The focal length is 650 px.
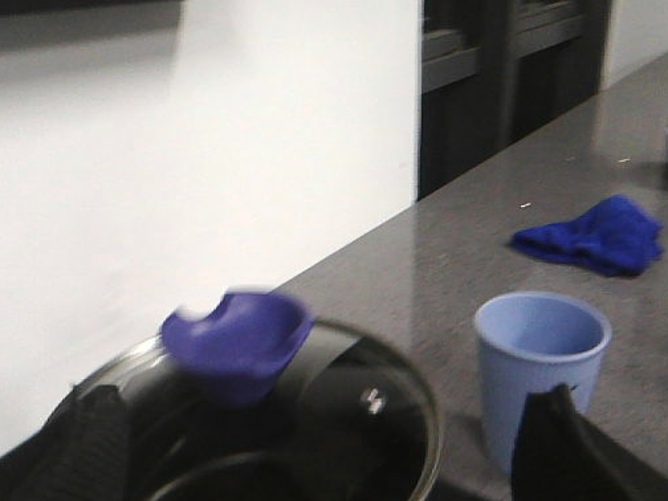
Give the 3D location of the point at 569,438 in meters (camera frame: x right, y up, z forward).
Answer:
(0.032, -0.025, 0.090)

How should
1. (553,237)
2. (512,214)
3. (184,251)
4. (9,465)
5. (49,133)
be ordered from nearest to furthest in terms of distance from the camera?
1. (9,465)
2. (49,133)
3. (184,251)
4. (553,237)
5. (512,214)

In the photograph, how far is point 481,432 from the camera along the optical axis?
1.622 feet

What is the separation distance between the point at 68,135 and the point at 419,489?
36.5 cm

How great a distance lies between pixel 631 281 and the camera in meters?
0.698

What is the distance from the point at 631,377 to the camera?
54.8 centimetres

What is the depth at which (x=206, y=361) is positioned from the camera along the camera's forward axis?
0.254 meters

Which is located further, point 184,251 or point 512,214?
point 512,214

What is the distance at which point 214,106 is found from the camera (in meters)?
0.584

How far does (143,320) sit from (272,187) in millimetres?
192

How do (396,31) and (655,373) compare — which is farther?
(396,31)

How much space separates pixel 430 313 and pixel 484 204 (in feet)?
1.023

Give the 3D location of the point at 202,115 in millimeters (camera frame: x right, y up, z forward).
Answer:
(-116, 118, 574)

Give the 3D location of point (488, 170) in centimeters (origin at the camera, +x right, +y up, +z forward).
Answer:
(24.9, 13.0, 105.9)

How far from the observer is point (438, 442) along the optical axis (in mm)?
266

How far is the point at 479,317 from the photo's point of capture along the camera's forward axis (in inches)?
17.35

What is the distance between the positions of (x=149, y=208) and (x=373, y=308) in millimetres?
247

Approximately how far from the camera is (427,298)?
68.1 centimetres

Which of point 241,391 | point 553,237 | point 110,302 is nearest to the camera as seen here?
point 241,391

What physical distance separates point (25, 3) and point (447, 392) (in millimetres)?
407

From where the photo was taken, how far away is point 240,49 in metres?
0.597

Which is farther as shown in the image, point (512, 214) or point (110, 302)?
point (512, 214)

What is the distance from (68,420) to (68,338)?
45.6cm
